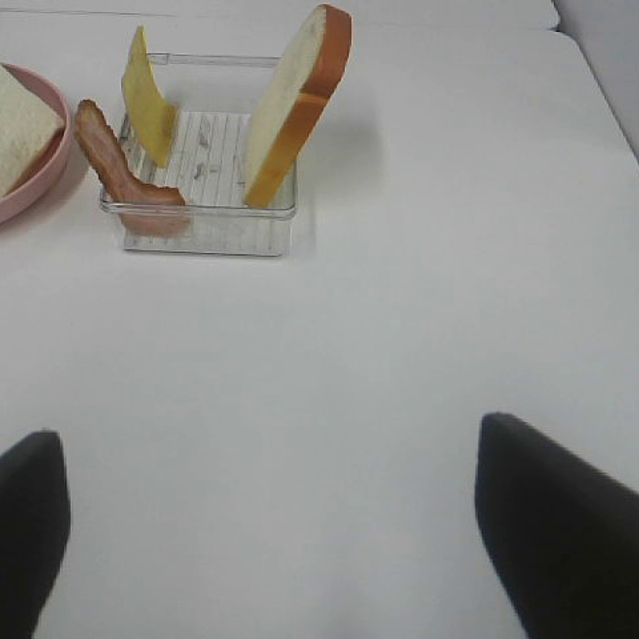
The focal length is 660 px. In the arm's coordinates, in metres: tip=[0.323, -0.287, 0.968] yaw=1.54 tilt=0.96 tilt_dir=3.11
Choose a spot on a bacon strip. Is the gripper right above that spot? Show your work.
Bacon strip: at (95, 136)
Spot straight below the gripper: below the picture
Gap right in the picture: about -0.102 m
Gap up in the picture: about 0.291 m
Picture right, in the arm's axes = (cos(yaw), sin(yaw)) = (cos(1.54), sin(1.54)) = (0.031, 1.000)
Picture up, in the arm's axes = (-sin(yaw), cos(yaw)) = (-1.000, 0.031)
Move = gap right * picture right + gap up * picture up = -0.102 * (0.031, 1.000) + 0.291 * (-1.000, 0.031) = (-0.294, -0.093) m
Goal = tip + move = (0.323, -0.287) + (-0.294, -0.093) = (0.029, -0.380) m
Length of the move = sqrt((-0.294)^2 + (-0.093)^2) = 0.308 m
Lined up (within 0.02 m)? 0.308 >= 0.02, so no
